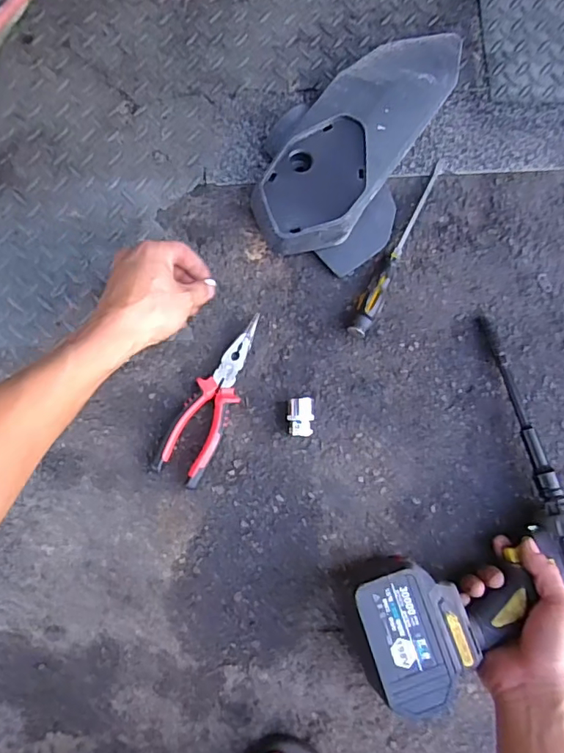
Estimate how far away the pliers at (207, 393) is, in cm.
55.3
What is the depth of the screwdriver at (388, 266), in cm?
57.4
